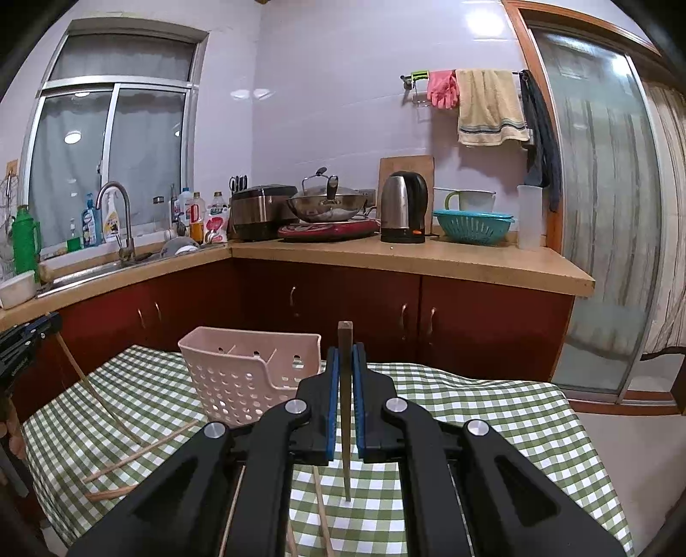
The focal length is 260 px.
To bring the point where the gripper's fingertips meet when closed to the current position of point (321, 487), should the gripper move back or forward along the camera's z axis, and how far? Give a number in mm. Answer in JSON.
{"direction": "forward", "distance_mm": 113}

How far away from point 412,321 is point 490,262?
23.4 centimetres

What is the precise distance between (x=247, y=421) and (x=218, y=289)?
2.380 feet

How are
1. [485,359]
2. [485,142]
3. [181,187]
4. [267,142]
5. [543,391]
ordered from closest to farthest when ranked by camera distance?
[543,391], [485,359], [485,142], [181,187], [267,142]

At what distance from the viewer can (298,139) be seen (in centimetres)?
130.8

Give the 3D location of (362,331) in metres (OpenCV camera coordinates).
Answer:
(0.047, 0.112, 0.713)

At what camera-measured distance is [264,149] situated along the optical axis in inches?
57.49

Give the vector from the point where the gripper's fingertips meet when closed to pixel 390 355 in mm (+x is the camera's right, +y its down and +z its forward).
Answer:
(122, 137, 555)

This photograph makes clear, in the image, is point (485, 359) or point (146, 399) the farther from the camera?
point (485, 359)

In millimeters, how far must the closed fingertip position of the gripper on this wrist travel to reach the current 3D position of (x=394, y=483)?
226

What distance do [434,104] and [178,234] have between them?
4.253 feet

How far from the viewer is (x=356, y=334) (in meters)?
0.73

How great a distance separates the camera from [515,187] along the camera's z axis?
823 mm

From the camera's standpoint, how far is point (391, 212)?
0.80 metres

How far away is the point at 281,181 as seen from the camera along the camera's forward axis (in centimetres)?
144.2

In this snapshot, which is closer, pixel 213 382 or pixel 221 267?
pixel 213 382

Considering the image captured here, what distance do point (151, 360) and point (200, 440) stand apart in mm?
611

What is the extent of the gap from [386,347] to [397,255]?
249 millimetres

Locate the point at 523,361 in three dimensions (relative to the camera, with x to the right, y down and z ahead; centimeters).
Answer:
(41.6, 16.6, 49.3)

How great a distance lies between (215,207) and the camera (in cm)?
115.6

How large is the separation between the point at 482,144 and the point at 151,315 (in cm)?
132.0

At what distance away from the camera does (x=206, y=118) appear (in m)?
1.19

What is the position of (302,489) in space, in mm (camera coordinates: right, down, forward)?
(-49, 230, 238)

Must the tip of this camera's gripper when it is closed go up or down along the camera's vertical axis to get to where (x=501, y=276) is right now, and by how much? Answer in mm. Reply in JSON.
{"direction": "up", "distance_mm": 66}

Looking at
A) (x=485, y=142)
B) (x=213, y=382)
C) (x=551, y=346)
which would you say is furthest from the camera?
(x=485, y=142)

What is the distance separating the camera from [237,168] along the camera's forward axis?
1.47 m
